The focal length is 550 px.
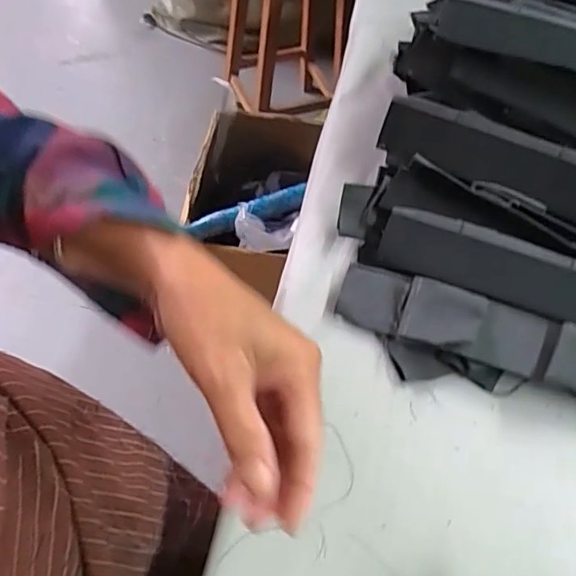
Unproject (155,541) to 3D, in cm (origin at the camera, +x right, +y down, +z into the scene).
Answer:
(-9.4, 18.0, 38.7)

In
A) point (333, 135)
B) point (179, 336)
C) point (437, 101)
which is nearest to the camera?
point (179, 336)

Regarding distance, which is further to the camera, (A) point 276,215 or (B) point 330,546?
(A) point 276,215

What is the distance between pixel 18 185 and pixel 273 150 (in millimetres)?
1010

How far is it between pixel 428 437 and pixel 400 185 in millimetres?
190

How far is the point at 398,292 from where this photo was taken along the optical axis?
0.407 meters

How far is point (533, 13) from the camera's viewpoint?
0.425m

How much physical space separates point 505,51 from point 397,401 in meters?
0.266

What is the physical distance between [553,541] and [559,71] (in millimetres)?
323

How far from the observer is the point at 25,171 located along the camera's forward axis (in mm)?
298

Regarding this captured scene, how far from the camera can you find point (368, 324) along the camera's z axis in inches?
16.03

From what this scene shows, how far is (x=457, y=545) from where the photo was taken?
0.333 m

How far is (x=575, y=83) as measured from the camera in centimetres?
40.8

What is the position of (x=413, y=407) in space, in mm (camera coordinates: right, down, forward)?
(88, 83, 382)

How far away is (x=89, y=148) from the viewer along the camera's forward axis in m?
0.315

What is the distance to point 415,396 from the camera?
0.387 metres

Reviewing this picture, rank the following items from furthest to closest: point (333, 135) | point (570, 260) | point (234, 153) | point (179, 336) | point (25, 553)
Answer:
point (234, 153), point (333, 135), point (570, 260), point (25, 553), point (179, 336)

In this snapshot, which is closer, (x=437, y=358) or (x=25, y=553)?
(x=25, y=553)

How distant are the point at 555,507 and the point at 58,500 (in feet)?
1.032

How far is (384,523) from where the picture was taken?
33.9 cm

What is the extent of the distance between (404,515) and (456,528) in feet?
0.105

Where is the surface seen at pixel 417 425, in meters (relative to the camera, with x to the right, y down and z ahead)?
(0.089, 0.095, 0.376)

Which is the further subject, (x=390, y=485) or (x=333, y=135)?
(x=333, y=135)
